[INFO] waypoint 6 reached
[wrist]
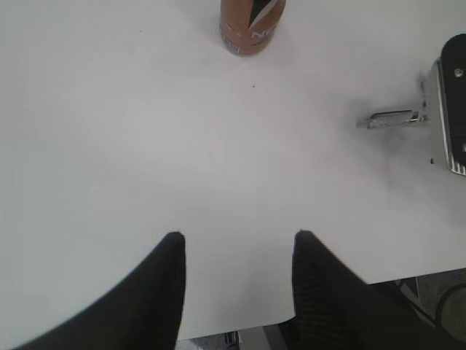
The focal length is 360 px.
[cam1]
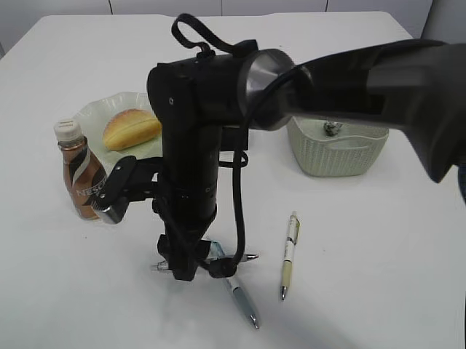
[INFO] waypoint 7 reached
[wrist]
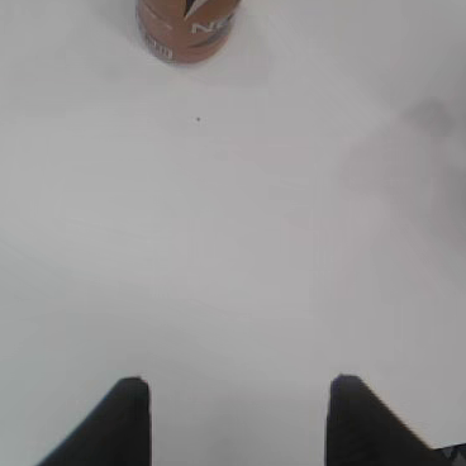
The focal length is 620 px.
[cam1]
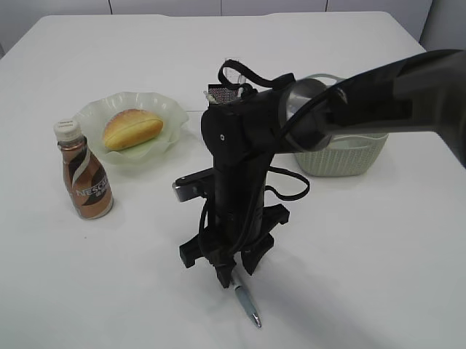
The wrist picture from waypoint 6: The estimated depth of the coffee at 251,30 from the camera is 31.5 cm.
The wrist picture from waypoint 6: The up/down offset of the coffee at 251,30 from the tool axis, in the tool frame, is 6.8 cm up.
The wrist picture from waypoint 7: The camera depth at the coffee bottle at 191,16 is 30.9 cm.
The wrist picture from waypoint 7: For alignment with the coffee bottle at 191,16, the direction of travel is left.
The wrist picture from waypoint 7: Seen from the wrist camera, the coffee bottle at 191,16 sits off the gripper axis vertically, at 7.3 cm up.
